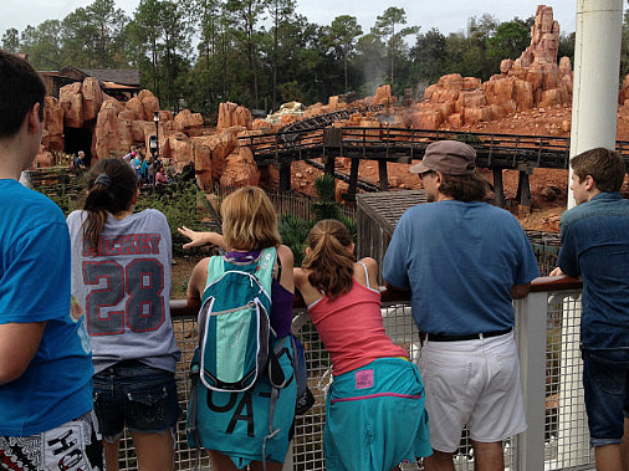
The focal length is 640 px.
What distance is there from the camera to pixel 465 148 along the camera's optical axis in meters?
2.16

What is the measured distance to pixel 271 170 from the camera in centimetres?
2810

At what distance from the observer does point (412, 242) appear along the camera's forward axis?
7.05ft

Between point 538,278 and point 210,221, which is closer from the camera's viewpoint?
point 538,278

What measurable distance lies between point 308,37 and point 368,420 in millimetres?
51272

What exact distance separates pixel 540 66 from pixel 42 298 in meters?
40.7

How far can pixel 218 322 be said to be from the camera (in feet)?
6.18

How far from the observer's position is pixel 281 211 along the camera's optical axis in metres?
22.4

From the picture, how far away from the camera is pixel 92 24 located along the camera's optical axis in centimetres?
6431

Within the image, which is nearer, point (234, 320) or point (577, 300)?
point (234, 320)

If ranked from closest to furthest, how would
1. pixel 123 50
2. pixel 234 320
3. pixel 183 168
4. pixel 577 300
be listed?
pixel 234 320
pixel 577 300
pixel 183 168
pixel 123 50

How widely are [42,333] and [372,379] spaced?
1024mm

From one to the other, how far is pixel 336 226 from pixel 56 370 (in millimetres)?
1010

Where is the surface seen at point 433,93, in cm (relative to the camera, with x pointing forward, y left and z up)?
(3837, -709, 847)

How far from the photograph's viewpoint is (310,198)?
2390cm

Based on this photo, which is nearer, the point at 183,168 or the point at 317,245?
the point at 317,245

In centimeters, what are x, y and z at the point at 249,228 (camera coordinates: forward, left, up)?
(193, 20, 2)

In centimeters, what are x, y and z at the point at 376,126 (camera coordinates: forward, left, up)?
(3367, -322, 573)

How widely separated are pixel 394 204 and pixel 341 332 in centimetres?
900

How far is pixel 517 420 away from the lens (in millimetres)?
2196

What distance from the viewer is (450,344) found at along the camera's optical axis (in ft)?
6.98

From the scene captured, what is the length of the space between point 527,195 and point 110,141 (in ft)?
55.7

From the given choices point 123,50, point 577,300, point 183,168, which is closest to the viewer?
point 577,300
